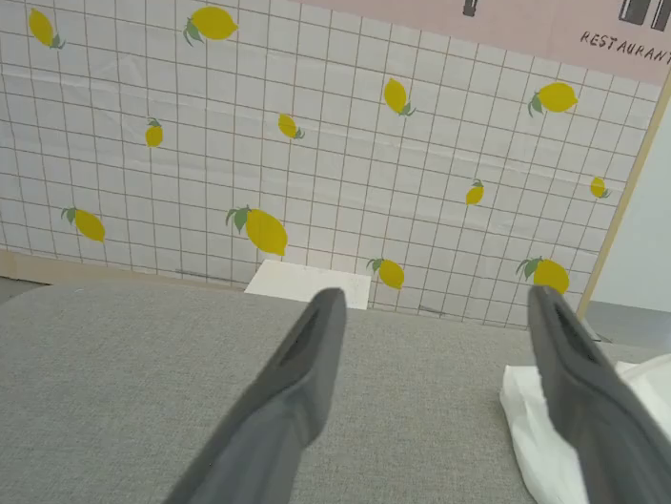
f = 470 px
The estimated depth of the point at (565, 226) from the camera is eighty-nine centimetres.
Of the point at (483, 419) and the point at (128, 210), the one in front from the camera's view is the point at (483, 419).
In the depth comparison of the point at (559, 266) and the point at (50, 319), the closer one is the point at (50, 319).
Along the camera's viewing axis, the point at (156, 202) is ninety-eight centimetres out.
